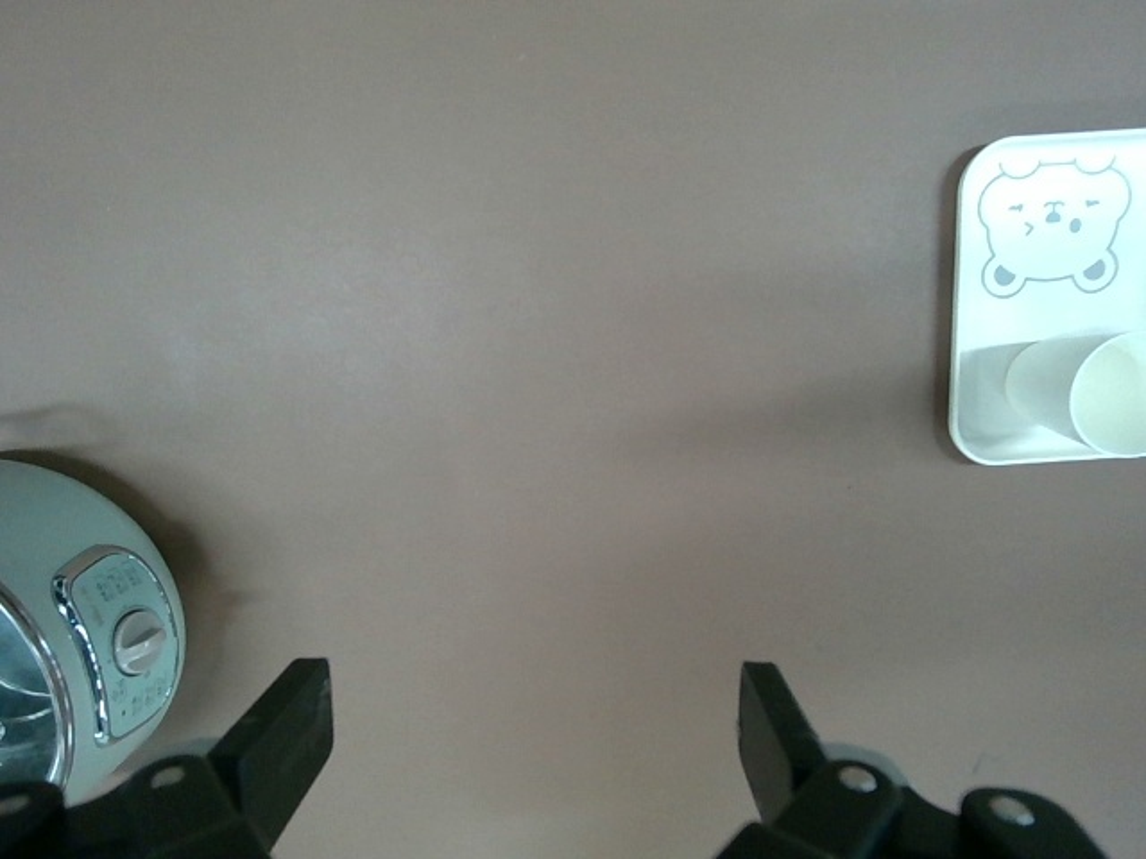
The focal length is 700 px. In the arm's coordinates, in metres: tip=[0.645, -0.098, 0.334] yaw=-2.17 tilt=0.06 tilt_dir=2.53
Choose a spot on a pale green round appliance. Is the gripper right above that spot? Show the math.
Pale green round appliance: pixel (94, 634)
Going straight down, the gripper lands at: (564, 452)
Offset right in the picture ~ -0.280 m
Offset up in the picture ~ -0.085 m
Picture right, in the arm's axes = (cos(yaw), sin(yaw)) = (cos(-2.17), sin(-2.17)) = (-0.564, -0.826)
Picture up, in the arm's axes = (-sin(yaw), cos(yaw)) = (0.826, -0.564)
Move = offset right * picture right + offset up * picture up = -0.280 * (-0.564, -0.826) + (-0.085) * (0.826, -0.564) = (0.088, 0.279) m
New position = tip + move = (0.645, -0.098) + (0.088, 0.279) = (0.733, 0.181) m
Length of the move = sqrt(0.088**2 + 0.279**2) = 0.293 m
Lined up (within 0.02 m)? 0.293 >= 0.02, so no
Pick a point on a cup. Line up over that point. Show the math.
Cup: pixel (1080, 385)
Going straight down, the gripper lands at: (564, 452)
Offset right in the picture ~ 0.318 m
Offset up in the picture ~ 0.047 m
Picture right, in the arm's axes = (cos(yaw), sin(yaw)) = (cos(-2.17), sin(-2.17)) = (-0.564, -0.826)
Picture up, in the arm's axes = (-sin(yaw), cos(yaw)) = (0.826, -0.564)
Move = offset right * picture right + offset up * picture up = 0.318 * (-0.564, -0.826) + 0.047 * (0.826, -0.564) = (-0.141, -0.289) m
New position = tip + move = (0.645, -0.098) + (-0.141, -0.289) = (0.504, -0.387) m
Length of the move = sqrt((-0.141)**2 + (-0.289)**2) = 0.322 m
Lined up before moving (within 0.02 m)? 0.322 >= 0.02, so no
